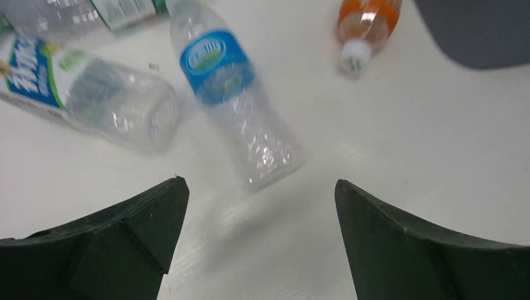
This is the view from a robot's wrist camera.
- required lateral move for the bin seen at column 481, row 31: Right
- Euclidean distance to the orange bottle seen at column 365, row 25 from fingertips: 23 cm
- the bin seen at column 481, row 31 range from camera: 30 cm
